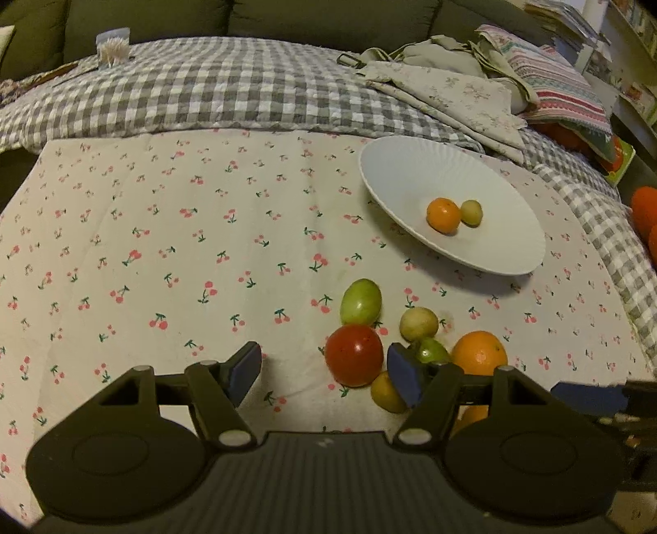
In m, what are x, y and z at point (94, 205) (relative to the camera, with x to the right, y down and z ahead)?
(-0.231, -0.071, 0.237)

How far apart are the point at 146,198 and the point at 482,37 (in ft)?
2.863

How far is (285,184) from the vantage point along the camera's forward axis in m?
0.290

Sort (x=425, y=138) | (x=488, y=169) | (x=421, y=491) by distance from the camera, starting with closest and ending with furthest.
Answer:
1. (x=421, y=491)
2. (x=488, y=169)
3. (x=425, y=138)

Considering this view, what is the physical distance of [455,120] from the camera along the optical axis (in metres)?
0.417

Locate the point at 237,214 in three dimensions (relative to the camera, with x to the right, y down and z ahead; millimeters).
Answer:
(-77, -54, 256)

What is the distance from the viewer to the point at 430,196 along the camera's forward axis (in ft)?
1.050

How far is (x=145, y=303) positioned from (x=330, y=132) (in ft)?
1.007

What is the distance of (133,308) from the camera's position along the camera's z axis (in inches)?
7.30

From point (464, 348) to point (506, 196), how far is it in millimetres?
232

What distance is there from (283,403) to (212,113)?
348 millimetres

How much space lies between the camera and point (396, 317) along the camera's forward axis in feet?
0.722

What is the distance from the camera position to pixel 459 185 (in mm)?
330

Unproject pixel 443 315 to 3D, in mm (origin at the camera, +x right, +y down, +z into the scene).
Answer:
(94, 31, 227)

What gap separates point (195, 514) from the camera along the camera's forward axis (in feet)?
0.116

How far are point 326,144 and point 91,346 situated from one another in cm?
32.7

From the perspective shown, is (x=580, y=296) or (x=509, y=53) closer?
(x=580, y=296)

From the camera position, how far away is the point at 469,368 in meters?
0.174

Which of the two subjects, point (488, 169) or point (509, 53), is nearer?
point (488, 169)

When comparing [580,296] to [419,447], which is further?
[580,296]

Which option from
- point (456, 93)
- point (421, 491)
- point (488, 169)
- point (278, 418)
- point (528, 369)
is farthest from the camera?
point (456, 93)

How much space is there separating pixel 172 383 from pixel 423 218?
10.55 inches

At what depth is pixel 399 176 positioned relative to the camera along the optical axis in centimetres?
30.7
